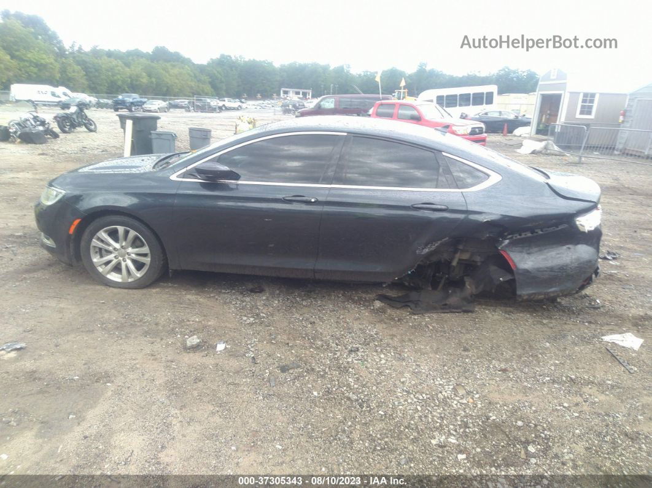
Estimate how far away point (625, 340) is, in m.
3.664
